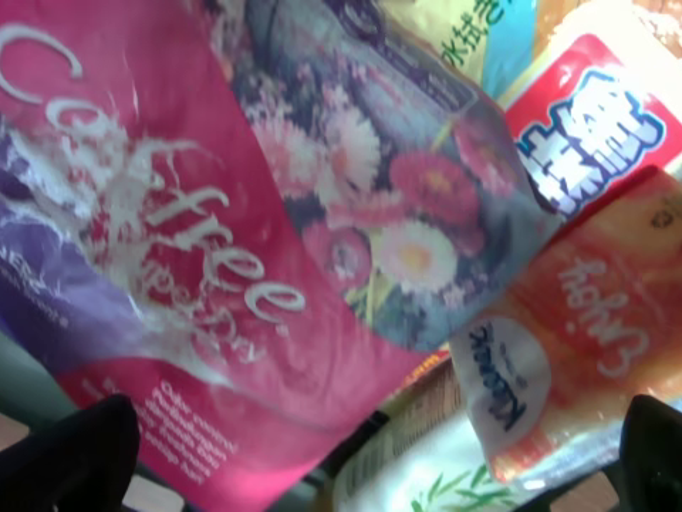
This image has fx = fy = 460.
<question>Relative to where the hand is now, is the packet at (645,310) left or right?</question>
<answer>For the packet at (645,310), it's right.</answer>
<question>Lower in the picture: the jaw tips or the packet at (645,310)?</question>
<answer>The jaw tips are lower in the picture.</answer>
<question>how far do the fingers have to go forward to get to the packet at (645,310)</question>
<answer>The packet at (645,310): 1.7 cm.</answer>
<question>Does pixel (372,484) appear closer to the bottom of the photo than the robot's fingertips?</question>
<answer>Yes.</answer>
